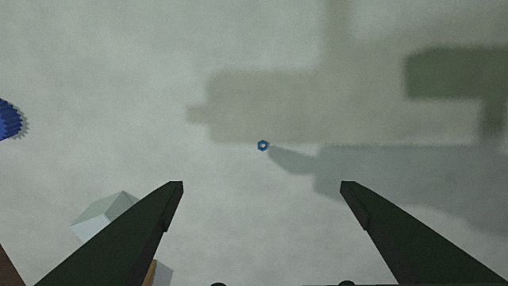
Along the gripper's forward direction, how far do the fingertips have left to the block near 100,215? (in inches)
2.7 inches

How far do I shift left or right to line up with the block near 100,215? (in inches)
left: 5.9 inches

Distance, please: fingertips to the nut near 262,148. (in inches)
4.2 inches

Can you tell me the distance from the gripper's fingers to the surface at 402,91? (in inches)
7.1 inches

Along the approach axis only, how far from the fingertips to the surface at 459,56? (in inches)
4.2 inches

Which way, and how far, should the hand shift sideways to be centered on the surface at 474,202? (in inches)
right: 10.3 inches

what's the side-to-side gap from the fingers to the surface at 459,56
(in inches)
right: 7.3 inches

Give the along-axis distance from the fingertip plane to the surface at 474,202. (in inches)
4.3 inches

